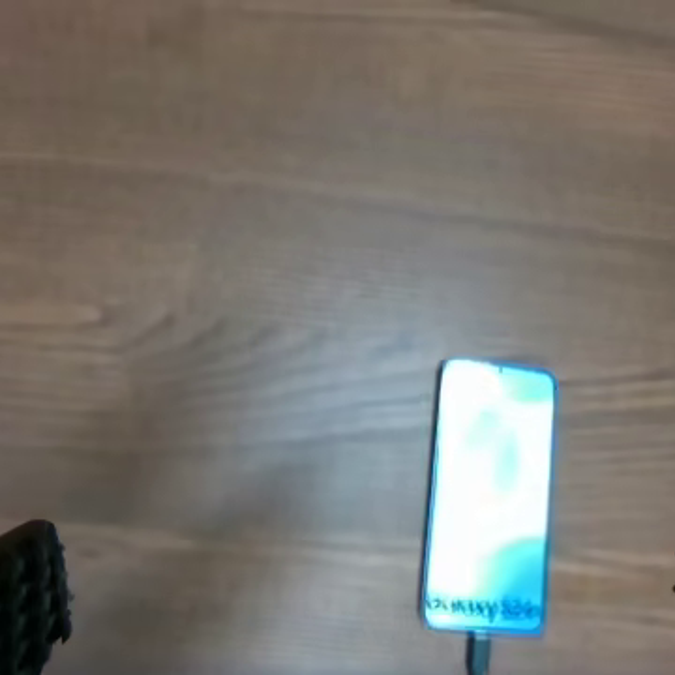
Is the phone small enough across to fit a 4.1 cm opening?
no
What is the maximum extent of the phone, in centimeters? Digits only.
15.9
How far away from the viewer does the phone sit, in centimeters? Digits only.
37.4
